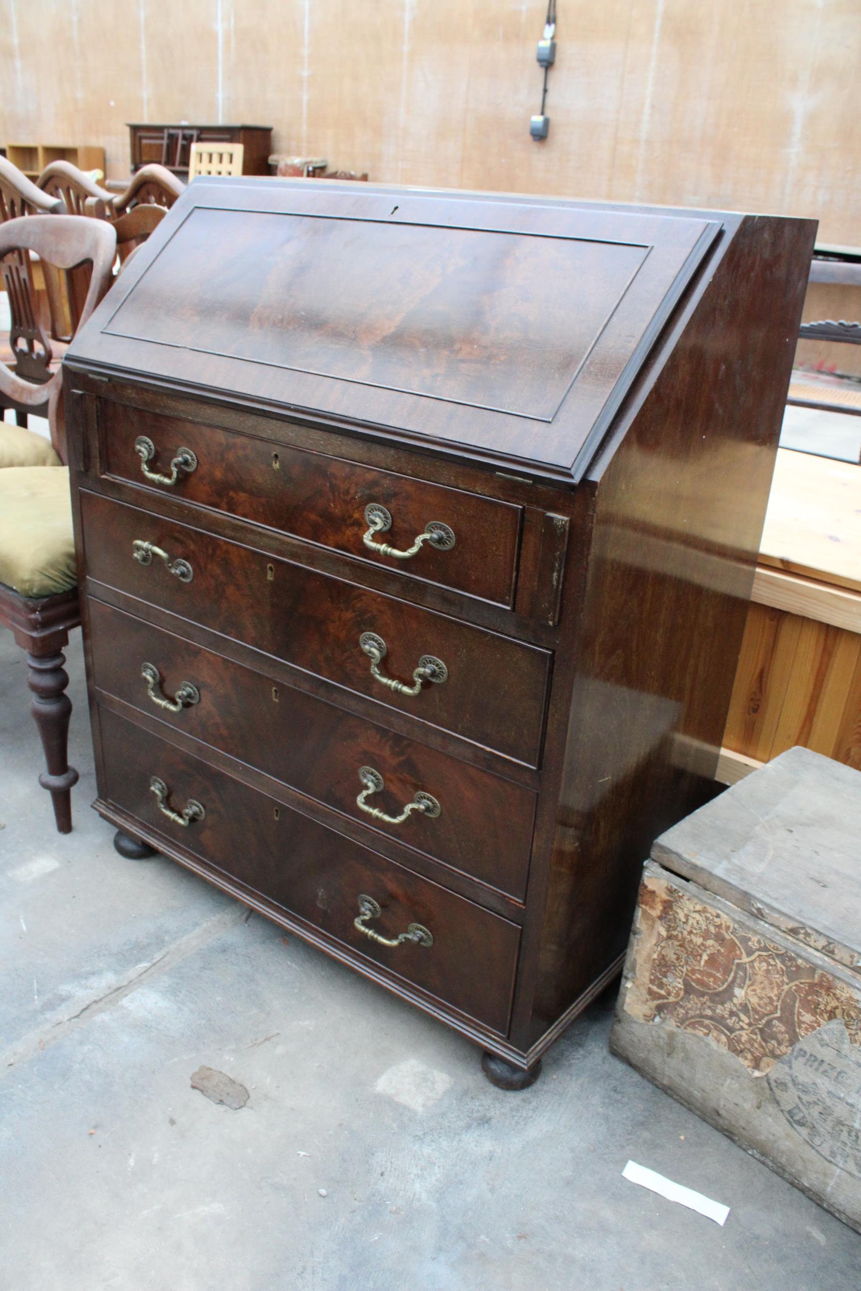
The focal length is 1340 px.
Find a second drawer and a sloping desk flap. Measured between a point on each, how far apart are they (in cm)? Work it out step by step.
Second drawer: at (329, 628), depth ≈ 172.2 cm
Sloping desk flap: at (406, 309), depth ≈ 161.3 cm
Offset across the image ≈ 39.5 cm
Depth offset = 172.2 − 161.3 = 10.9 cm
Straight-line distance = √(offset across the image² + depth offset²) = √(39.5² + 10.9²) = 41.0 cm
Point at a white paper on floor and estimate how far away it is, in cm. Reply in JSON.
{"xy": [675, 1192], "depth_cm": 166.9}
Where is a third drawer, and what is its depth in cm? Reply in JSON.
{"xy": [318, 750], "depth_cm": 181.5}
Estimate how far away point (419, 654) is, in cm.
163.7
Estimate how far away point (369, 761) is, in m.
1.751
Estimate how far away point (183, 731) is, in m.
2.002
